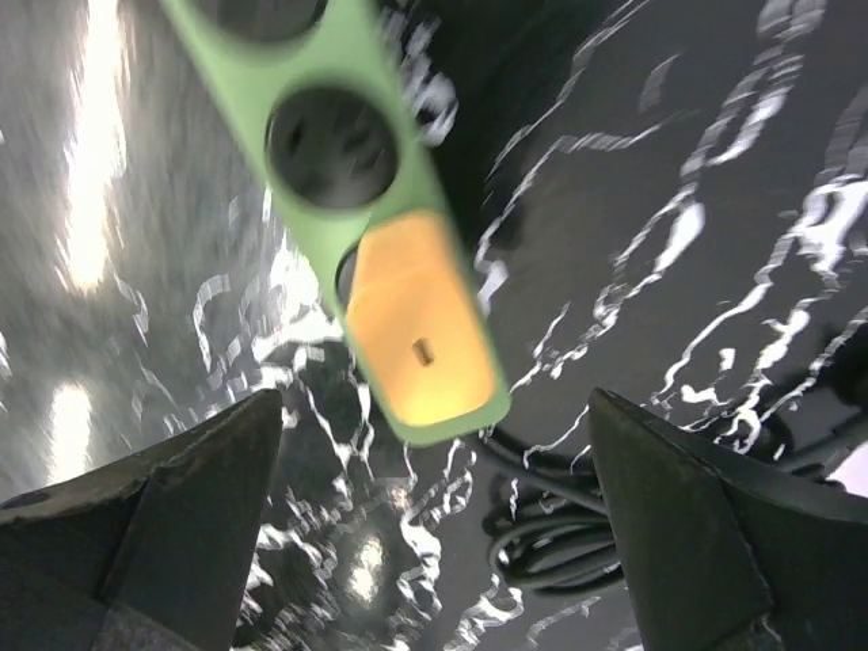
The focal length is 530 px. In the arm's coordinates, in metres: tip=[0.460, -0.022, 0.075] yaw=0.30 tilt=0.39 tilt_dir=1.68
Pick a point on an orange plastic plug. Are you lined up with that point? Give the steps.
Orange plastic plug: pixel (412, 339)
Spot straight below the gripper: (433, 400)
Gap right in the image ~ -0.005 m
Gap up in the image ~ 0.026 m
Image right, in the arm's axes = (cos(yaw), sin(yaw)) = (cos(0.30), sin(0.30)) = (0.955, 0.296)
Image up, in the arm's axes = (-sin(yaw), cos(yaw)) = (-0.296, 0.955)
Move = gap right * image right + gap up * image up = -0.005 * (0.955, 0.296) + 0.026 * (-0.296, 0.955) = (-0.012, 0.023) m
Goal = tip + move = (0.460, -0.022) + (-0.012, 0.023) = (0.448, 0.001) m
Distance to move = sqrt((-0.012)**2 + 0.023**2) = 0.026 m
Lined up (within 0.02 m)? 0.026 >= 0.02, so no
